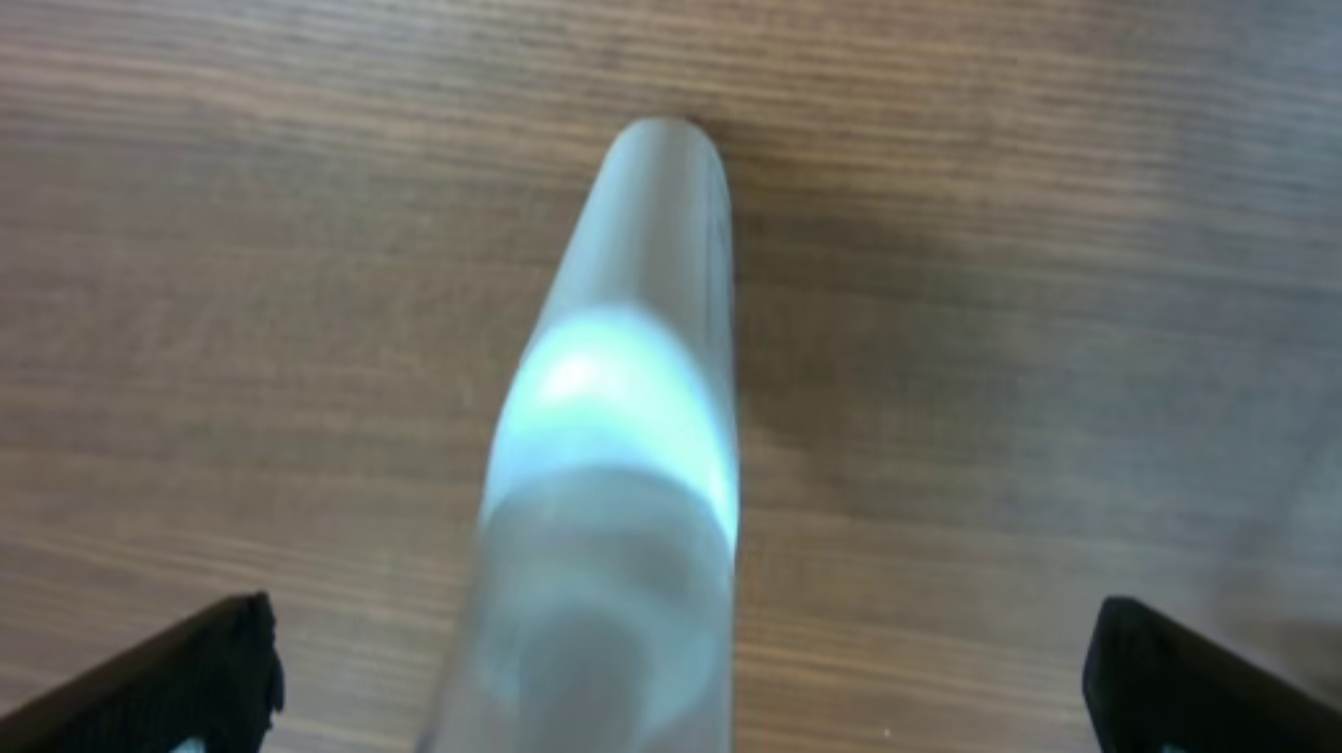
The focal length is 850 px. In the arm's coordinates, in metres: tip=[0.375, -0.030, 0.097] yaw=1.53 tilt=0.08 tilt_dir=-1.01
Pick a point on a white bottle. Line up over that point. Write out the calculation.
White bottle: at (642, 297)
Where the gripper would land: (714, 283)
Offset right in the picture ≈ -0.005 m
Offset up in the picture ≈ 0.033 m
Picture right, in the arm's axes = (cos(yaw), sin(yaw)) = (cos(1.53), sin(1.53)) = (0.041, 0.999)
Picture up, in the arm's axes = (-sin(yaw), cos(yaw)) = (-0.999, 0.041)
Move = offset right * picture right + offset up * picture up = -0.005 * (0.041, 0.999) + 0.033 * (-0.999, 0.041) = (-0.033, -0.004) m
Goal = tip + move = (0.375, -0.030) + (-0.033, -0.004) = (0.342, -0.034) m
Distance to move = sqrt((-0.033)^2 + (-0.004)^2) = 0.033 m
Lined up before the move (within 0.02 m)? 0.033 >= 0.02, so no
